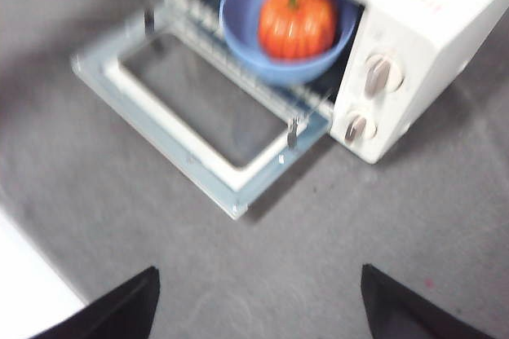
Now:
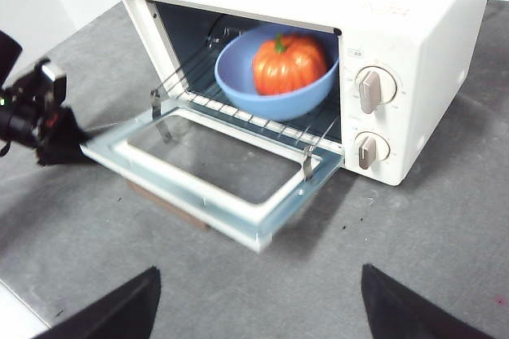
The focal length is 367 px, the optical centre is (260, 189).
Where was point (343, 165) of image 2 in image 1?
[329, 132]
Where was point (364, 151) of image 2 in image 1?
[352, 129]
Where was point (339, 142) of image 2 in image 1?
[331, 106]
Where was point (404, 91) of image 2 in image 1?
[408, 88]
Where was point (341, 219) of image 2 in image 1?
[314, 181]
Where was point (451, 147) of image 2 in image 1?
[430, 134]
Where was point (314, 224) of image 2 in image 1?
[288, 181]
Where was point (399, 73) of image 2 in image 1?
[409, 70]
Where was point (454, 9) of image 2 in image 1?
[480, 16]
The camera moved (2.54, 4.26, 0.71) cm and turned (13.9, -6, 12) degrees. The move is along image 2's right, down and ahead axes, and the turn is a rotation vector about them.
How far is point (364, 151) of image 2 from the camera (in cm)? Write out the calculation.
In image 1: (352, 129)
Lens distortion: small
Corrected for the turn = (352, 129) rotated by (-13.9, 6, -12) degrees = (387, 195)
Disparity in y = 195 − 151 = 44 px
Pixels from centre = 195 − 189 = 6 px
Depth = (focal length × move down − pixels from centre × move ahead) / disparity = (367 × 4.26 − 6 × 0.71) / 44 = (1563.42 − 4.26) / 44 = 1559.16 / 44 = 35.4 cm
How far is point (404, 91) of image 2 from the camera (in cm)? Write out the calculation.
In image 1: (408, 88)
Lens distortion: small
Corrected for the turn = (408, 88) rotated by (-13.9, 6, -12) degrees = (431, 144)
Disparity in y = 144 − 91 = 53 px
Pixels from centre = 144 − 189 = -45 px
Depth = (focal length × move down − pixels from centre × move ahead) / disparity = (367 × 4.26 − (-45) × 0.71) / 53 = (1563.42 − (-31.95)) / 53 = 1595.37 / 53 = 30.1 cm
